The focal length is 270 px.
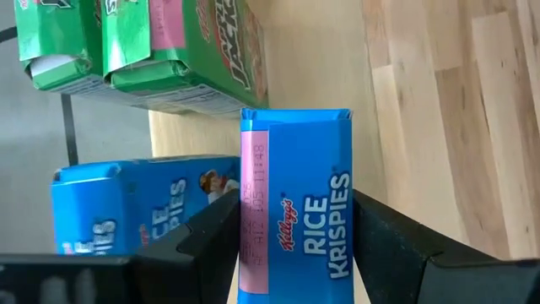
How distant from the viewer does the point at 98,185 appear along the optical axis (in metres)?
0.12

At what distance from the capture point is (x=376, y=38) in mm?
336

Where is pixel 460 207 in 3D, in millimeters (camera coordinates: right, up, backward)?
(215, -61, -309)

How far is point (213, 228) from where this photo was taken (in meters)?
0.07

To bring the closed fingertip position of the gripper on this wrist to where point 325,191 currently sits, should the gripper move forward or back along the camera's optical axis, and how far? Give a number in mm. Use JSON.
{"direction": "back", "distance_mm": 23}

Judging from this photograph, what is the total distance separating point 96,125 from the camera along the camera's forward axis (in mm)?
1405

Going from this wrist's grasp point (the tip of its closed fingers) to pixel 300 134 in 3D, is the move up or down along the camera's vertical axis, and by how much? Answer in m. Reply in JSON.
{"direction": "up", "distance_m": 0.025}

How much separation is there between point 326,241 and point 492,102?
12.81 inches

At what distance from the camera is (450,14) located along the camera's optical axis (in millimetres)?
313

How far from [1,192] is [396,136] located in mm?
2167

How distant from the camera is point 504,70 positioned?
0.30 metres

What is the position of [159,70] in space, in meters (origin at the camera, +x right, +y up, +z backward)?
(-0.045, 0.033, -0.109)

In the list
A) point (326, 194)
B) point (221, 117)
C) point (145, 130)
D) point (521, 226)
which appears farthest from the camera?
point (145, 130)

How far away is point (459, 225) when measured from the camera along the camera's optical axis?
0.31 meters

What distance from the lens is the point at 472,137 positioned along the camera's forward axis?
30.6 cm

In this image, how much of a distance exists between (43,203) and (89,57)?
1852mm

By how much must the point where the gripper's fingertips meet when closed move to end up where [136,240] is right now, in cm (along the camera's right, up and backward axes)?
(-7.1, -2.0, -1.2)

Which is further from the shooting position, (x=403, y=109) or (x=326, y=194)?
(x=403, y=109)

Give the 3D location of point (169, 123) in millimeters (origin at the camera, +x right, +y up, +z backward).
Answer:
(-92, 27, -246)

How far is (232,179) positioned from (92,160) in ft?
4.97

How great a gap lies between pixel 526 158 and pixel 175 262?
38.2cm

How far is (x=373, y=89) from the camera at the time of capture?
19.9 cm

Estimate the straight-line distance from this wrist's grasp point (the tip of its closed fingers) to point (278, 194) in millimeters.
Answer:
23

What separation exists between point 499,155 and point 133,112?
1.42 m

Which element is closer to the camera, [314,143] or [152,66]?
[314,143]

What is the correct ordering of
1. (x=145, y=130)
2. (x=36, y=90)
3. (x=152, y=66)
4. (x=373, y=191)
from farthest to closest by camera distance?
(x=36, y=90), (x=145, y=130), (x=373, y=191), (x=152, y=66)

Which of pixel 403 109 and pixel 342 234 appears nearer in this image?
pixel 342 234
